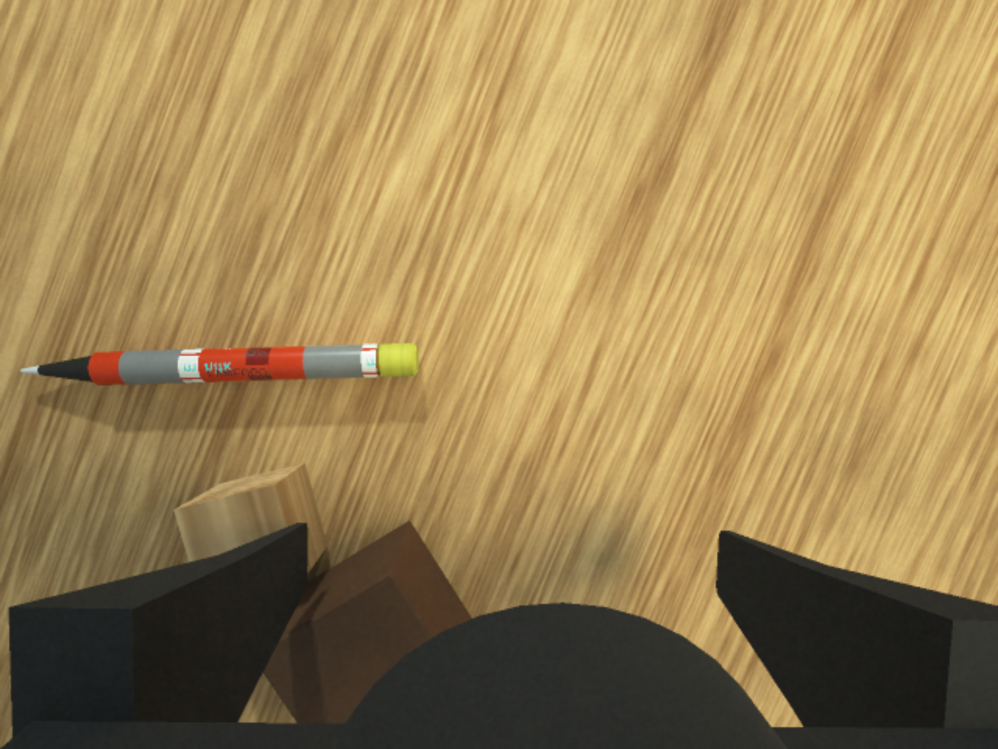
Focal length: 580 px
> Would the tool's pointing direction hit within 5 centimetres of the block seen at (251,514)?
No
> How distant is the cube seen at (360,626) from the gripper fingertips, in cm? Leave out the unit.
4.2
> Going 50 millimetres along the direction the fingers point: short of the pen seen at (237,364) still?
No
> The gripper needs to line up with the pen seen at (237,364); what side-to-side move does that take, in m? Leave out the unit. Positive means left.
+0.079
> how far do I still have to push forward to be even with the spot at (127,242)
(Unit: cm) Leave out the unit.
3.3
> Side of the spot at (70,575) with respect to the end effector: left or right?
left
